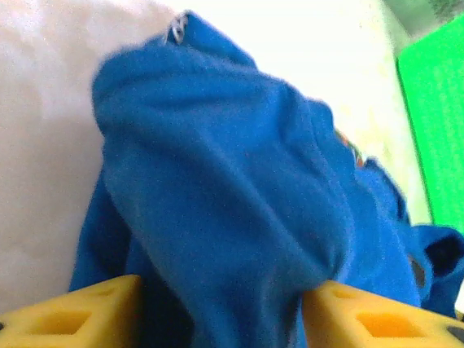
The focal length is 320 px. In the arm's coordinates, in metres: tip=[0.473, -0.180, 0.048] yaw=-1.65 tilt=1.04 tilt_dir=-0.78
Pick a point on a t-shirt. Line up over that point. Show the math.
T-shirt: pixel (225, 190)
Going straight down, the gripper lands at: (222, 293)
Gap right in the picture ~ -0.017 m
Gap up in the picture ~ 0.026 m
Picture right, in the arm's axes = (cos(yaw), sin(yaw)) = (cos(-1.65), sin(-1.65)) = (-0.079, -0.997)
Picture up, in the arm's axes = (-sin(yaw), cos(yaw)) = (0.997, -0.079)
Move = gap right * picture right + gap up * picture up = -0.017 * (-0.079, -0.997) + 0.026 * (0.997, -0.079) = (0.027, 0.015) m
New position = tip + move = (0.473, -0.180) + (0.027, 0.015) = (0.500, -0.165) m
Distance to move = sqrt(0.027**2 + 0.015**2) = 0.031 m
Lined up before moving (within 0.02 m)? 0.031 >= 0.02, so no
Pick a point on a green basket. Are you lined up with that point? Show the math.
Green basket: pixel (445, 125)
Going straight down, the gripper lands at: (222, 293)
Gap right in the picture ~ 0.389 m
Gap up in the picture ~ 0.177 m
Picture right, in the arm's axes = (cos(yaw), sin(yaw)) = (cos(-1.65), sin(-1.65)) = (-0.079, -0.997)
Picture up, in the arm's axes = (-sin(yaw), cos(yaw)) = (0.997, -0.079)
Move = gap right * picture right + gap up * picture up = 0.389 * (-0.079, -0.997) + 0.177 * (0.997, -0.079) = (0.146, -0.402) m
New position = tip + move = (0.473, -0.180) + (0.146, -0.402) = (0.619, -0.582) m
Distance to move = sqrt(0.146**2 + (-0.402)**2) = 0.428 m
Lined up (within 0.02 m)? 0.428 >= 0.02, so no
